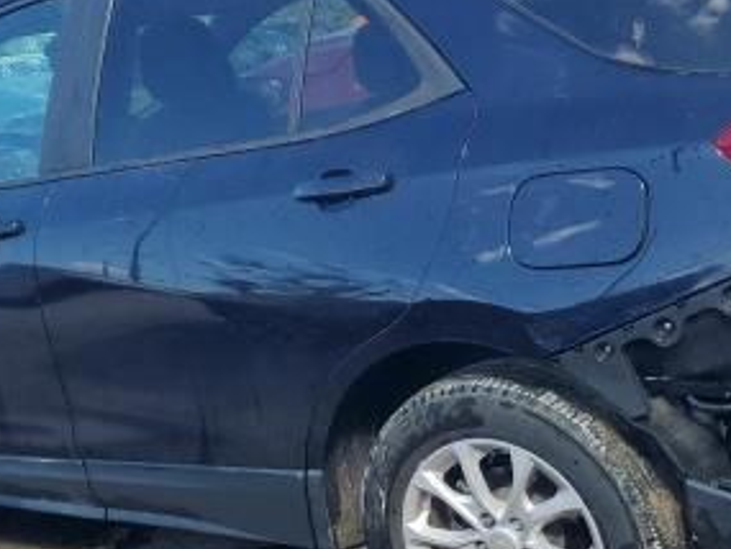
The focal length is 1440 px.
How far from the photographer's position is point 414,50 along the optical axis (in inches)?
135

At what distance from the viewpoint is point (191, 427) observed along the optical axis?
12.6 feet

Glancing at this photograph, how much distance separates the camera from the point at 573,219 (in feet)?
10.1

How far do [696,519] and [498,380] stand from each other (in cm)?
53

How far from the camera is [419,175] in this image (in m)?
3.31

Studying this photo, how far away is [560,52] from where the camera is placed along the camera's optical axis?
10.6 ft

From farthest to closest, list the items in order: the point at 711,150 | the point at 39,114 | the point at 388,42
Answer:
the point at 39,114 → the point at 388,42 → the point at 711,150

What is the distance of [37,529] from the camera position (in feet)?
16.7

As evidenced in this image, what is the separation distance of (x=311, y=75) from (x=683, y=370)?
122cm

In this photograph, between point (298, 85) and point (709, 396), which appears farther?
point (298, 85)

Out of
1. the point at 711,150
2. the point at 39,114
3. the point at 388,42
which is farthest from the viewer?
the point at 39,114

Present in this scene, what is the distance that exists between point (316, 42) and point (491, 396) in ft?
3.37

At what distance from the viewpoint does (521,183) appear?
3.15 meters

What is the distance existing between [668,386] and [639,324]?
0.14 meters

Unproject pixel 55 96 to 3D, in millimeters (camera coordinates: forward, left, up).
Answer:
(4150, 873, 499)

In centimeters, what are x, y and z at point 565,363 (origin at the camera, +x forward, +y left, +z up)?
(310, -43, -19)

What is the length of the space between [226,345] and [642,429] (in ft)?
3.71

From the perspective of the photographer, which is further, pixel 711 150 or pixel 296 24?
pixel 296 24

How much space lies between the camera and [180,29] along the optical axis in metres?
3.94

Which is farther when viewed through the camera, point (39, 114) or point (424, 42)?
point (39, 114)

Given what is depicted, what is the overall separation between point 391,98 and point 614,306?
79cm

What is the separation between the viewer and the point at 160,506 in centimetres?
401

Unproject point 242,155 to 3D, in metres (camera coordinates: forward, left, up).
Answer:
(3.67, 0.31, 0.30)
